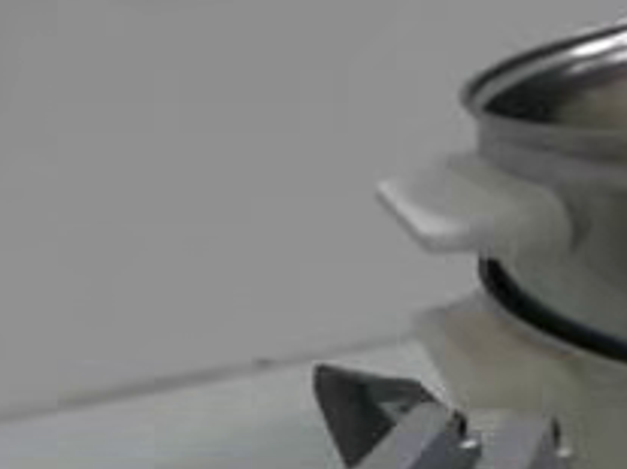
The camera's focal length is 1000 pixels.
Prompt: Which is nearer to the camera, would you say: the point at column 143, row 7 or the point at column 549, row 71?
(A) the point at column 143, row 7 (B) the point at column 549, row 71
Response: (B) the point at column 549, row 71

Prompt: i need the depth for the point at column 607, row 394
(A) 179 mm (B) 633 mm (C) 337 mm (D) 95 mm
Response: (C) 337 mm

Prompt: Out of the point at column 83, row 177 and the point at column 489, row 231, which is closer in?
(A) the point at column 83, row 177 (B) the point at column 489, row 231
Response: (B) the point at column 489, row 231

